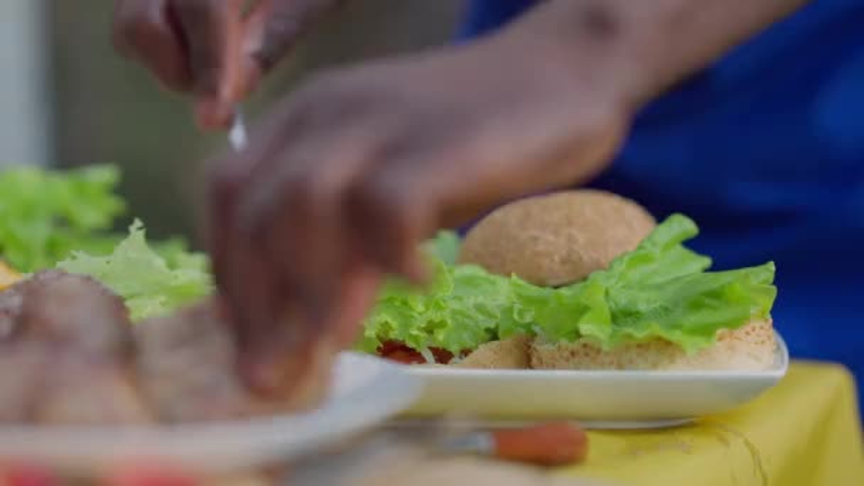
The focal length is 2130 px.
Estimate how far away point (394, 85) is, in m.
0.709
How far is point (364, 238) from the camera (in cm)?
69.9
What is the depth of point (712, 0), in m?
0.796
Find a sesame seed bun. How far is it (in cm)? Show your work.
Position in the image: (667, 354)
Edges: (533, 360), (775, 348)
Apparent size = sqrt((775 - 533)^2 + (360 - 348)^2) = 242 px
Real size: about 11.8 cm
Distance from the camera = focal length * real size / apparent size = 2130 * 11.8 / 242 = 103.9 cm
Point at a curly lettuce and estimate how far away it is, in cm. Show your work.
Position in the image: (584, 306)
Edges: (365, 320), (775, 289)
Apparent size = sqrt((775 - 365)^2 + (320 - 289)^2) = 411 px
Real size: about 20.9 cm
Distance from the camera = focal length * real size / apparent size = 2130 * 20.9 / 411 = 108.3 cm
